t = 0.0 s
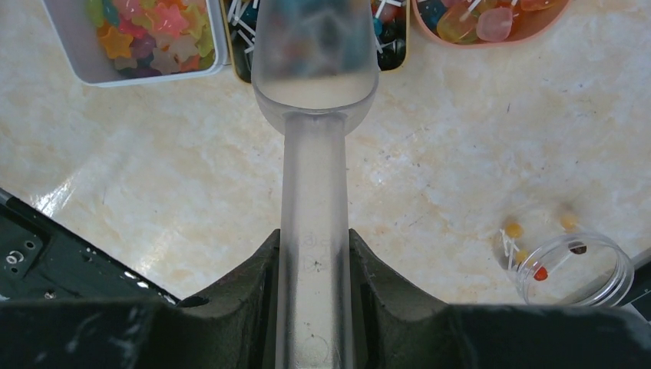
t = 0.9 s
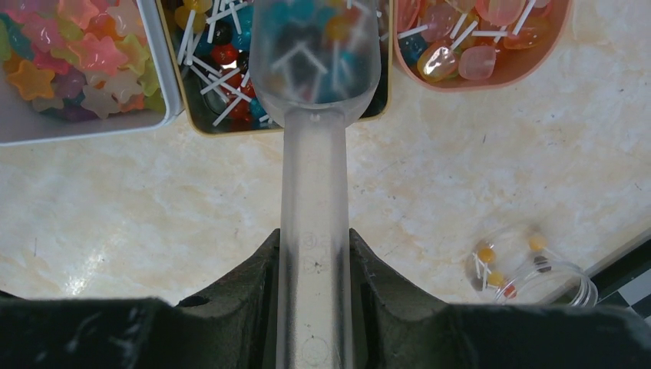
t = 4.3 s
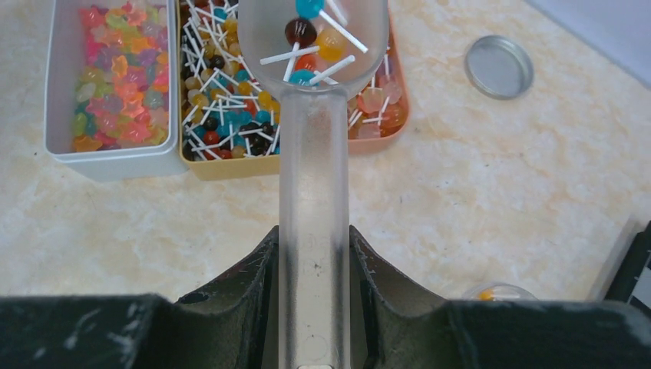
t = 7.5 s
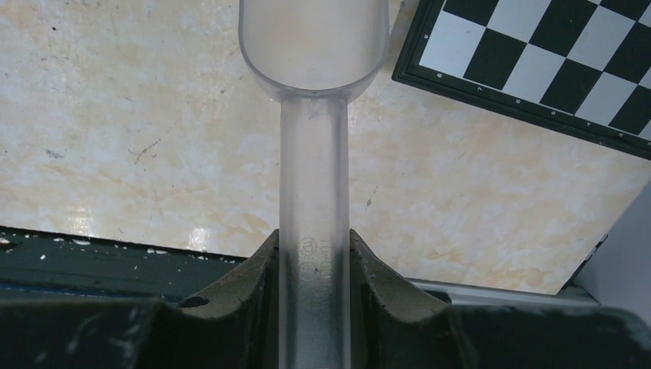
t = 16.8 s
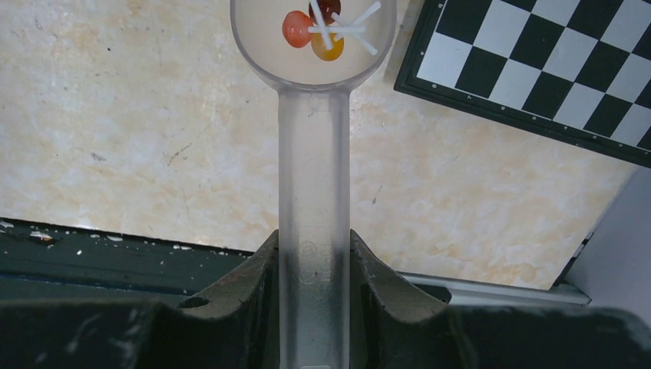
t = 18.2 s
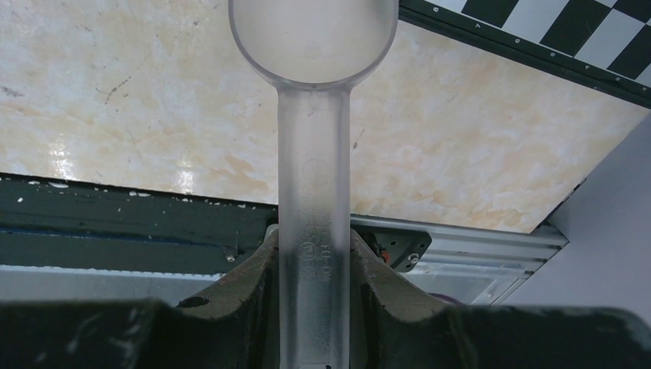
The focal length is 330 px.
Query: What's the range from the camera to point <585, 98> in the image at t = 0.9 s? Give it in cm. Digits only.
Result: 25.7
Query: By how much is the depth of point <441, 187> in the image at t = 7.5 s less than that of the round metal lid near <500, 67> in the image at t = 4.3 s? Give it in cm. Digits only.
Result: 9.5
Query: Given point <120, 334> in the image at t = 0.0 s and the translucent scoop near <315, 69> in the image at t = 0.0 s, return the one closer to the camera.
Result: point <120, 334> in the image at t = 0.0 s
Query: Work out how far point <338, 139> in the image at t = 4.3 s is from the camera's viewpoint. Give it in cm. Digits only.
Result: 11.8
